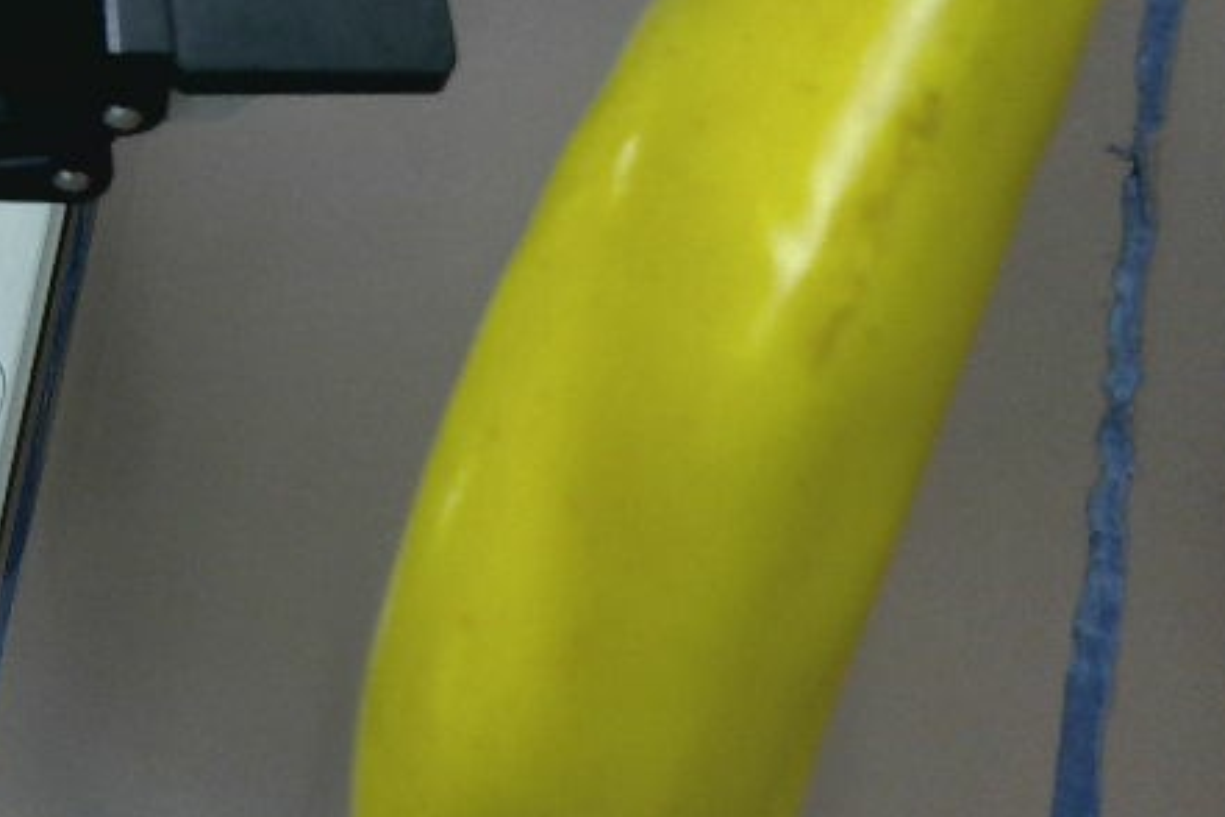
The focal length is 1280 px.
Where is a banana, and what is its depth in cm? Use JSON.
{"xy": [704, 395], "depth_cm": 10.6}
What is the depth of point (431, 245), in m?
0.43
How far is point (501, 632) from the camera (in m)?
0.11
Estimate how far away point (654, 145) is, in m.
0.12
